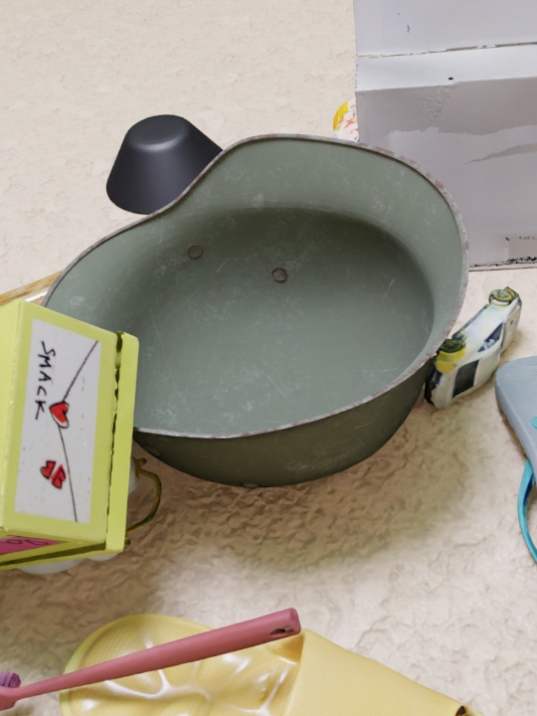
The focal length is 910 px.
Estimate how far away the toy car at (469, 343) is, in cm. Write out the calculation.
Edges: (521, 301), (426, 401)
True size ~ 9.7 cm
Size in the image = sqrt((521 - 426)**2 + (401 - 301)**2) = 138 px
Distance = focal length * true size / size in the image = 910 * 9.7 / 138 = 64.0 cm
